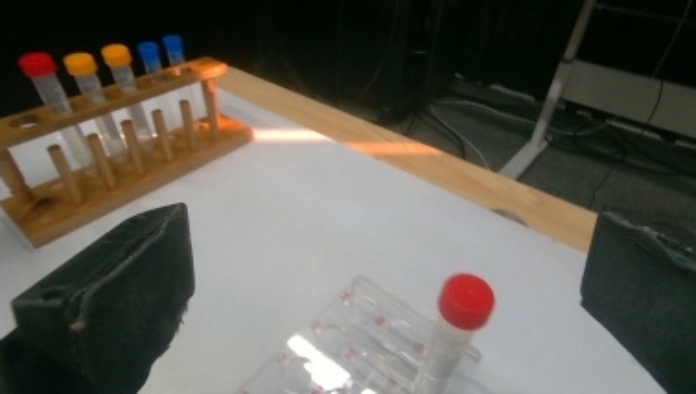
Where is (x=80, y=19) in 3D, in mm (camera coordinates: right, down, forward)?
(-681, -452, 1004)

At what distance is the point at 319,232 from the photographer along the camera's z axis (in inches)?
14.17

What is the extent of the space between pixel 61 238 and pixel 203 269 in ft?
0.436

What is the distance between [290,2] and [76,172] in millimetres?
1300

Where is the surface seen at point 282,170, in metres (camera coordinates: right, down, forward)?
(-0.071, -0.029, 0.433)

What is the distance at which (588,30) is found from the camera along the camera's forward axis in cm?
153.4

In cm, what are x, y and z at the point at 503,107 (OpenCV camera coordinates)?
(77.3, -44.4, 199.0)

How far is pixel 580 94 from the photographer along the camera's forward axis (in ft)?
4.908

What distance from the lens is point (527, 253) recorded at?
352 millimetres

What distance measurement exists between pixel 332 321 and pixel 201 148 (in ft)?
0.958

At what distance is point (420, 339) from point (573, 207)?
320 millimetres

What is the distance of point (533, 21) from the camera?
6.134 feet

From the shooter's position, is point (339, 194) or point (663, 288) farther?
point (339, 194)

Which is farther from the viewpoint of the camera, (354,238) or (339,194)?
(339,194)

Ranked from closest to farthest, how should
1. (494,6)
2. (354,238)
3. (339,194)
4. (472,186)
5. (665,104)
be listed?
1. (354,238)
2. (339,194)
3. (472,186)
4. (665,104)
5. (494,6)

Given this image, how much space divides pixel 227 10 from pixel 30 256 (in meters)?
1.287

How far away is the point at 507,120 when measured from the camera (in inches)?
74.43

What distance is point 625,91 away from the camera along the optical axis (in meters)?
1.397

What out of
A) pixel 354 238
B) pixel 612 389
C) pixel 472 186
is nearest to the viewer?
pixel 612 389

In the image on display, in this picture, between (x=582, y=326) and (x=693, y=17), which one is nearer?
(x=582, y=326)

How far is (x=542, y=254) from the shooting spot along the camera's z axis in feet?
1.149

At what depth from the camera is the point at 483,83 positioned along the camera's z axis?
2.162 meters

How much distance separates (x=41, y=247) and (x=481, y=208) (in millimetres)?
396
